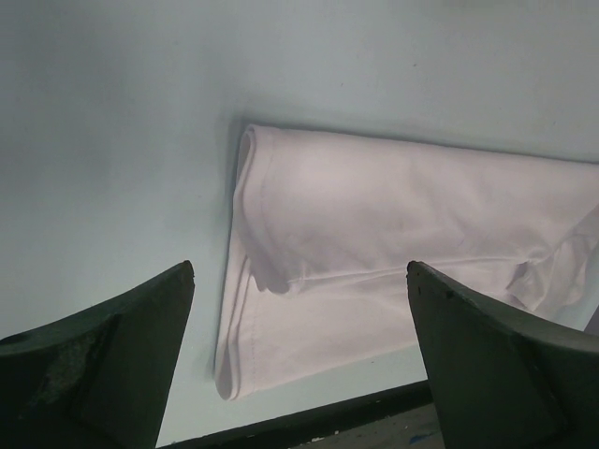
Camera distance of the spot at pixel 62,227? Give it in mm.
approx. 174 mm
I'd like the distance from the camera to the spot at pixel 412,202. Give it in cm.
approx. 29.5 cm
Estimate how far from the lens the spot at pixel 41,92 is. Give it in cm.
approx. 15.1 cm
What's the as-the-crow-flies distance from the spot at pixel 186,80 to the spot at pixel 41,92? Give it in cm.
approx. 6.1 cm
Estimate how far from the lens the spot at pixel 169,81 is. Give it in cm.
approx. 17.4 cm
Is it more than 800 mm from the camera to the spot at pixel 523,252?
no
